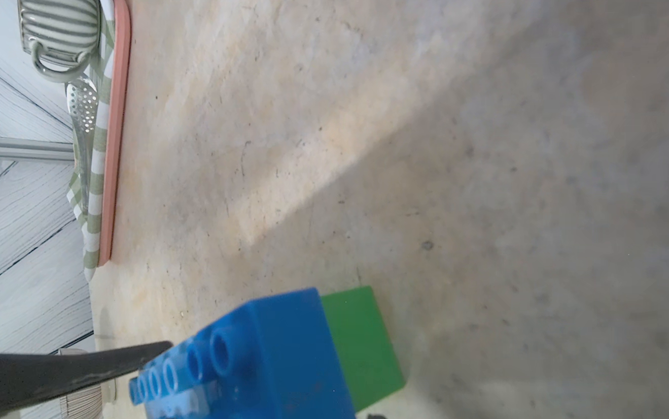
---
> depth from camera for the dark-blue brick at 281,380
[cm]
The camera is 7 cm from the dark-blue brick at 281,380.
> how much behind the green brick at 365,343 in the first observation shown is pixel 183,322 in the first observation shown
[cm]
by 13 cm
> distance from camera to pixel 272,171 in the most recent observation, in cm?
Its depth is about 15 cm.
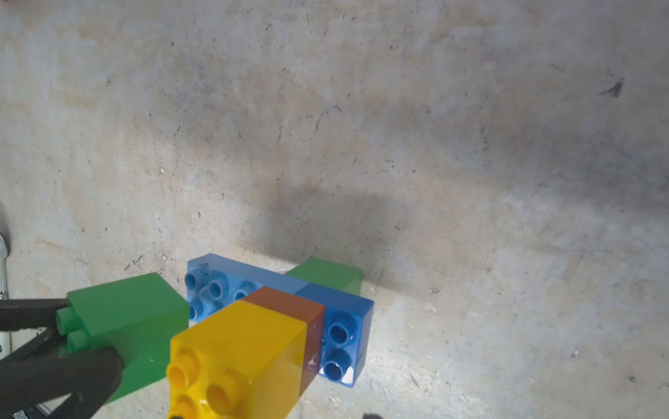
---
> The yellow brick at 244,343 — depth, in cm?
Maybe 11 cm.
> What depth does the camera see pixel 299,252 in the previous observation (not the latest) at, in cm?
Pixel 299,252 in the previous observation (not the latest) sits about 14 cm away.
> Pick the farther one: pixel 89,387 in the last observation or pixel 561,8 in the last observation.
That would be pixel 561,8 in the last observation.
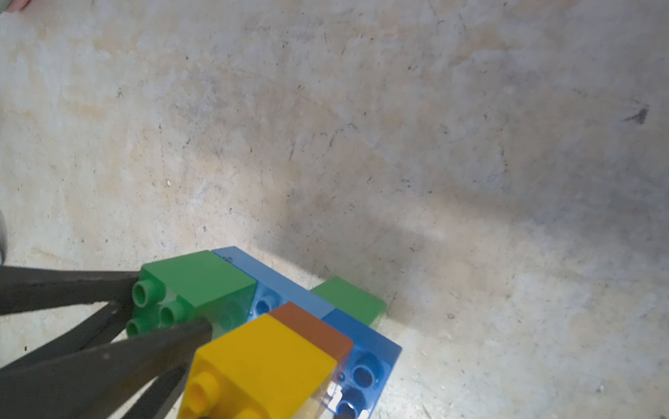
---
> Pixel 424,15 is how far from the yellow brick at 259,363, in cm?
It's about 17 cm.
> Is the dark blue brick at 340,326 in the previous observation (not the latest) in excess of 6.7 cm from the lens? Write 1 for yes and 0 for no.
1
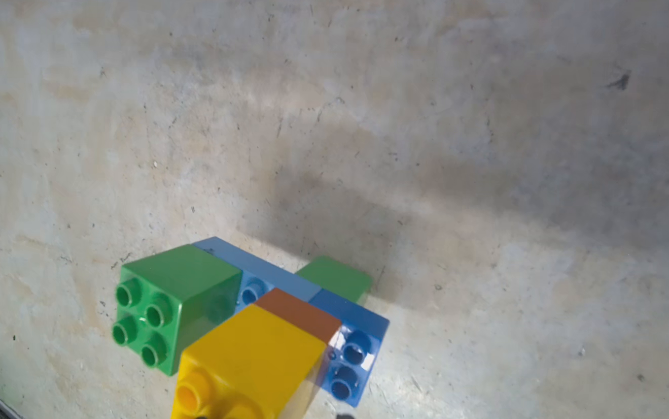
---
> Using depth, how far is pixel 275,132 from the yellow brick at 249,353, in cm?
Straight line: 14 cm.
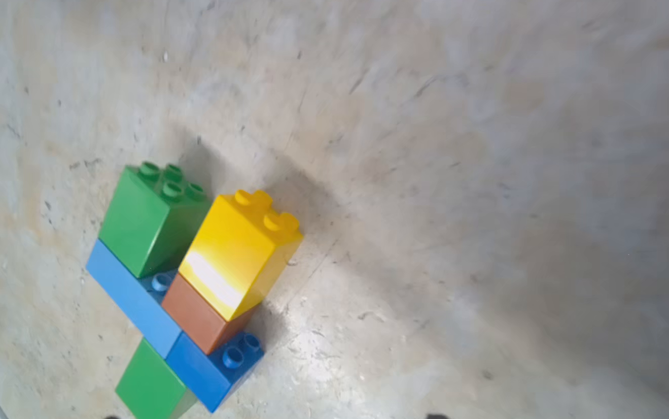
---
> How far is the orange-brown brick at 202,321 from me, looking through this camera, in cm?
Around 12 cm.
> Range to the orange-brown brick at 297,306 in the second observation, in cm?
14 cm from the camera.
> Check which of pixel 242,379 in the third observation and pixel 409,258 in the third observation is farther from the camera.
Pixel 409,258 in the third observation.
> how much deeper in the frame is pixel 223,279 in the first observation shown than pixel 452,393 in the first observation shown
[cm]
by 9 cm
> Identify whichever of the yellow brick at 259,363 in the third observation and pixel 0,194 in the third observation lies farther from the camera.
It's pixel 0,194 in the third observation.
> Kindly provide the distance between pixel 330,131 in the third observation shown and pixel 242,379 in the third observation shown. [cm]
Best guess: 15 cm.
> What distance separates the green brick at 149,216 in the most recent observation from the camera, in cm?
Close to 12 cm.
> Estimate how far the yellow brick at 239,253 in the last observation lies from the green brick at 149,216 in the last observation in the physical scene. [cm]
Estimated: 4 cm.
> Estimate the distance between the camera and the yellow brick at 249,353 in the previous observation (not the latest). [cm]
Around 9 cm.
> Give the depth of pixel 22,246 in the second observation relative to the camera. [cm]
Estimated at 35 cm.
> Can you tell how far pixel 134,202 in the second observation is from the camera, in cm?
27 cm or so.
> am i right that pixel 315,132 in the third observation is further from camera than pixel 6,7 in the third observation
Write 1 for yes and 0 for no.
0
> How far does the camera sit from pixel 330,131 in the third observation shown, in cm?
20 cm or so.
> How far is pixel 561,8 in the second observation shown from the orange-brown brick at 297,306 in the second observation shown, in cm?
That's roughly 16 cm.
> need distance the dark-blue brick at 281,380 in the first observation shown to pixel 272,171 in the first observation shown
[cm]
My estimate is 10 cm.
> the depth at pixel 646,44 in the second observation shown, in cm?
It's about 15 cm away.
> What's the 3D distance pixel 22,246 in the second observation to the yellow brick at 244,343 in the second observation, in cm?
Roughly 42 cm in a straight line.
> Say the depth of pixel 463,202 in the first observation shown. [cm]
Its depth is about 10 cm.
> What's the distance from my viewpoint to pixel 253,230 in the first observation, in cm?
It's about 17 cm away.
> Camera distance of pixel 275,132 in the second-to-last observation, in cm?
21 cm.
